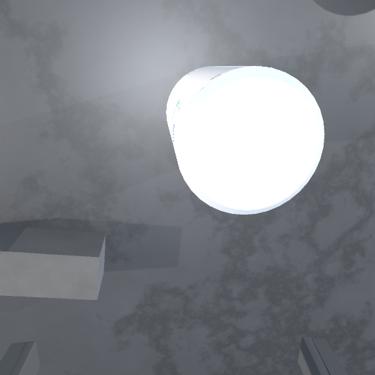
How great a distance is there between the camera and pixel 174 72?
9.86 inches

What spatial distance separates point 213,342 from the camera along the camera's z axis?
1.107ft

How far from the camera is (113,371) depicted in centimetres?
33.8

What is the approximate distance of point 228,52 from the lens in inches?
9.81

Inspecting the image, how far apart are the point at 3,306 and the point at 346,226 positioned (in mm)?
313

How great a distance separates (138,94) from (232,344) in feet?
0.834

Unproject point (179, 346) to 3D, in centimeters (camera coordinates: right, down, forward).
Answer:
(-0.7, 15.5, 33.5)

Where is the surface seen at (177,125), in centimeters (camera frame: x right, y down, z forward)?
(-0.4, -2.8, 15.3)

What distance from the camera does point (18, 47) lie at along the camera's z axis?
23.5cm

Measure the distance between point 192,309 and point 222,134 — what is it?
225 mm

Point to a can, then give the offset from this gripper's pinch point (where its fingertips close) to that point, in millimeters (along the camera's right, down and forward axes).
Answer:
(244,136), offset (29, -64, 56)

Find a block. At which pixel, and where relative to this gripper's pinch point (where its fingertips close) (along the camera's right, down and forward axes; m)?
[31,263], offset (-0.109, 0.012, 0.158)

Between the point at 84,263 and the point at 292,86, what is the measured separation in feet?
0.622

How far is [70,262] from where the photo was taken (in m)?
0.250

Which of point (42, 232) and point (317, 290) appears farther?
point (317, 290)

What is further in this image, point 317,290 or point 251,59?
point 317,290

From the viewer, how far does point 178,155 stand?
0.149 m

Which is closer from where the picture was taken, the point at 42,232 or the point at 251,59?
the point at 251,59

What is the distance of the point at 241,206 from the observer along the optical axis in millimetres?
157
